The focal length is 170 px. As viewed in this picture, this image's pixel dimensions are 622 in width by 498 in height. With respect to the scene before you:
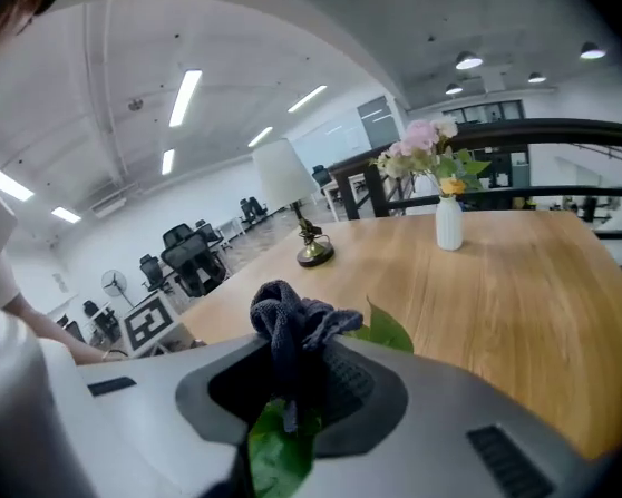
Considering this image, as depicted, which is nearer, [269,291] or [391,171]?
[269,291]

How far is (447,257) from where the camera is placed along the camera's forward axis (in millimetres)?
329

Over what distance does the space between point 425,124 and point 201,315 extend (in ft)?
2.584

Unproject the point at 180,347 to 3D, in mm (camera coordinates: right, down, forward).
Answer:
(-134, 103, 131)

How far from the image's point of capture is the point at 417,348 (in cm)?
20.5

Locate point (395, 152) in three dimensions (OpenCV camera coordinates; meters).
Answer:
(0.188, -0.212, 0.325)

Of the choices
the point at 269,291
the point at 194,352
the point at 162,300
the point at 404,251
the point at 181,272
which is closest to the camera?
the point at 194,352

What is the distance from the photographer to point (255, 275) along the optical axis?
1.969 feet

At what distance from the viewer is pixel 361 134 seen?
3.866 m

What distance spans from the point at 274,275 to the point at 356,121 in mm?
4856

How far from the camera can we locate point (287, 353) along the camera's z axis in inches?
3.28

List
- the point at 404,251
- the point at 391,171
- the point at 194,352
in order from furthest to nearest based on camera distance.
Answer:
the point at 404,251, the point at 391,171, the point at 194,352

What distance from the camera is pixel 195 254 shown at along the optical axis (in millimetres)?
1549

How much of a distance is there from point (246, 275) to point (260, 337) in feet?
1.932

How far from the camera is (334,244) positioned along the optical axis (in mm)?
596

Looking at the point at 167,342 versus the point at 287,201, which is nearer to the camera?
the point at 167,342

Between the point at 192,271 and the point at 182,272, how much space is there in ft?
0.354

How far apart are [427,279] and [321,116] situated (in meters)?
5.234

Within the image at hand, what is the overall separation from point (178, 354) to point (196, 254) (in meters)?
1.891

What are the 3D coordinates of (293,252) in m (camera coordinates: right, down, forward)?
(-0.068, 0.014, 0.665)

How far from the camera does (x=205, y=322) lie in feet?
1.401

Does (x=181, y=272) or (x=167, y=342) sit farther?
(x=181, y=272)

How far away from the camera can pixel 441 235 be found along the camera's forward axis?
0.349 m
